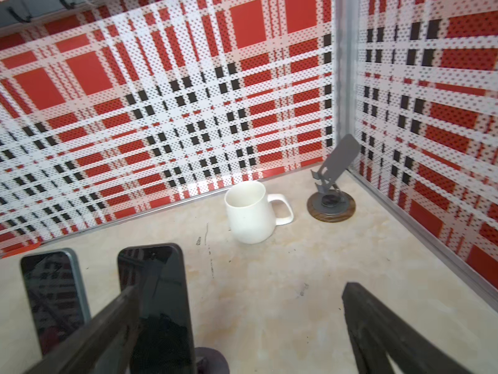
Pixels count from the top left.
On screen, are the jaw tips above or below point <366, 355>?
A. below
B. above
B
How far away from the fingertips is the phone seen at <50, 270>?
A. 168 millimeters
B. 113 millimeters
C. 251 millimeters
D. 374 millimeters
C
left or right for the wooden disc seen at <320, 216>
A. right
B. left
A
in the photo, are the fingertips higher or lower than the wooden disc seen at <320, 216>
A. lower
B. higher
A
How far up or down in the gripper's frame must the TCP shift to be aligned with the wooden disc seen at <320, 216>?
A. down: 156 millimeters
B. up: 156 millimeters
A
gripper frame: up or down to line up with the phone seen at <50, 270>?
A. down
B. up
A
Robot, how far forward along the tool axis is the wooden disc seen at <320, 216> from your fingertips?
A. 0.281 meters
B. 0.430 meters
A
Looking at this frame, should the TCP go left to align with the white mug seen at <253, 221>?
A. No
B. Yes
A
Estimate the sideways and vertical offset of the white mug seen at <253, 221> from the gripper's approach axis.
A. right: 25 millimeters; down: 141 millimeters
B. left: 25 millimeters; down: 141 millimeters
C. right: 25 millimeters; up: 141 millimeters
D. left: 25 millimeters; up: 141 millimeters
A
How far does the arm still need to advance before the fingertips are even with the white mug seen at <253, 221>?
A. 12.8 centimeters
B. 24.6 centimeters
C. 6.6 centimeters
B
